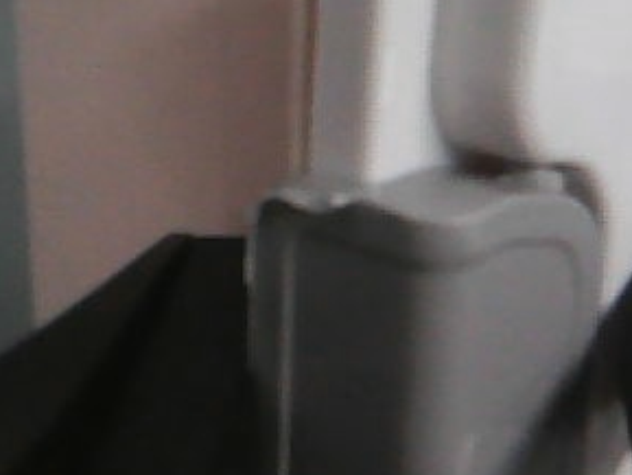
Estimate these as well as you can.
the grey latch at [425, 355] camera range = 9 cm.
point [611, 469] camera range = 12 cm.
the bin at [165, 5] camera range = 11 cm.
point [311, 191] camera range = 10 cm.
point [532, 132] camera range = 10 cm.
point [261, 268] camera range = 10 cm.
